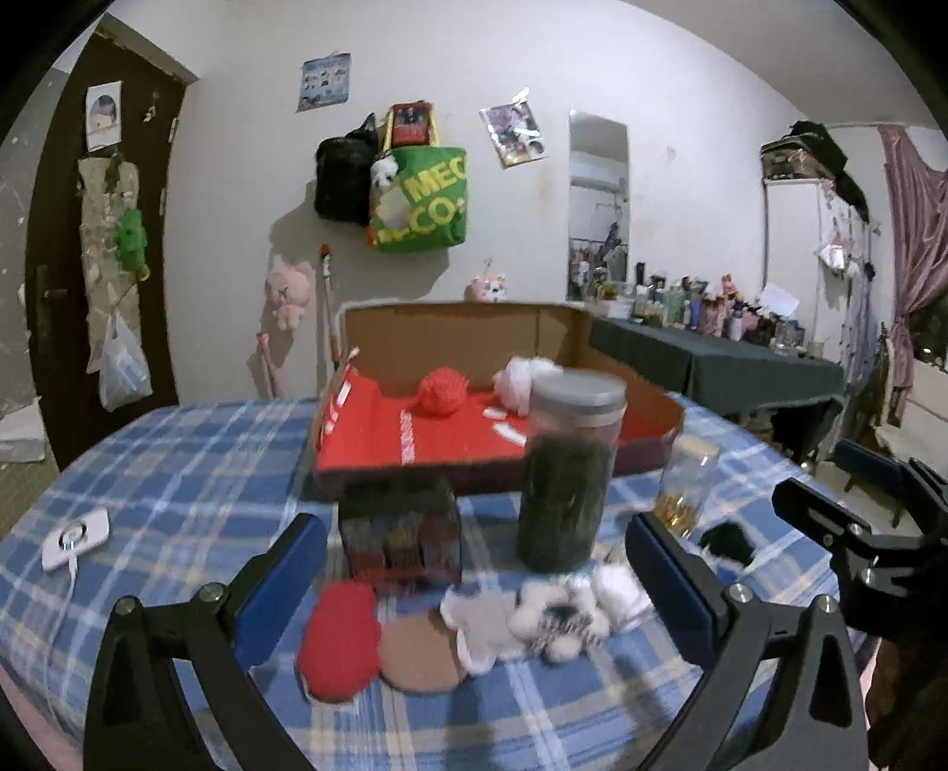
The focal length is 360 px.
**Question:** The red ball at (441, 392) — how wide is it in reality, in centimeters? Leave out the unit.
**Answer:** 6.8

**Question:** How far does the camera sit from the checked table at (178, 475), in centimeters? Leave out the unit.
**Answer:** 29.6

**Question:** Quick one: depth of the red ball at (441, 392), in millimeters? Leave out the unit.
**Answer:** 449

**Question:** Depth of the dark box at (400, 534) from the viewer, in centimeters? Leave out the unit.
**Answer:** 19.0

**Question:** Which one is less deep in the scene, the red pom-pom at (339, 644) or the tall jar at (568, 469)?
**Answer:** red pom-pom

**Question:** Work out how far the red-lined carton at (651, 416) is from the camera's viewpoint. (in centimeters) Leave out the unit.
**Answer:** 38.1

